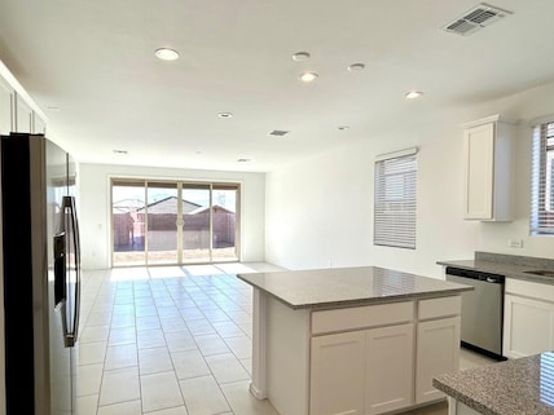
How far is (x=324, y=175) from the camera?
690cm

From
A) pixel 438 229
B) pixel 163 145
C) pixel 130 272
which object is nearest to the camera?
pixel 438 229

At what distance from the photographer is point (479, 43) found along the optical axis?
2573mm

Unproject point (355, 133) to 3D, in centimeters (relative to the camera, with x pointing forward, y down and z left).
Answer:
(534, -112, -119)

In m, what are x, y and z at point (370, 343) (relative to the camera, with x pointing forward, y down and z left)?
(2.18, 0.88, -0.60)

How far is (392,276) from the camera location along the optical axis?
115 inches

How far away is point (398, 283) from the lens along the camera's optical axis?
101 inches

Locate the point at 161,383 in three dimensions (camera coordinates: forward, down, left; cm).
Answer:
(272, 150, 99)

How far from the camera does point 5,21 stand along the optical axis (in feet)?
7.02

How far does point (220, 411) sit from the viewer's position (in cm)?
234

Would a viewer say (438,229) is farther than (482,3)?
Yes

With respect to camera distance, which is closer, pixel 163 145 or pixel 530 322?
pixel 530 322

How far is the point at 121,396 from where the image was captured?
2.51m

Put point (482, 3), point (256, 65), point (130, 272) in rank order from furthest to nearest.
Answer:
point (130, 272) > point (256, 65) > point (482, 3)

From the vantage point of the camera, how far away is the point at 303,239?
7630 millimetres

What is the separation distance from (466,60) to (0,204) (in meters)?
3.25

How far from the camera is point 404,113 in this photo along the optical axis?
4.25 m

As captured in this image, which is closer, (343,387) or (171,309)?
(343,387)

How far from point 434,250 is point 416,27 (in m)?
2.98

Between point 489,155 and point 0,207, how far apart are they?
13.3 feet

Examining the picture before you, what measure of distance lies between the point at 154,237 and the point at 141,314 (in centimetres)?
423

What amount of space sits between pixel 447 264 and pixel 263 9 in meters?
3.07

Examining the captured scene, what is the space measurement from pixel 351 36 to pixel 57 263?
233cm
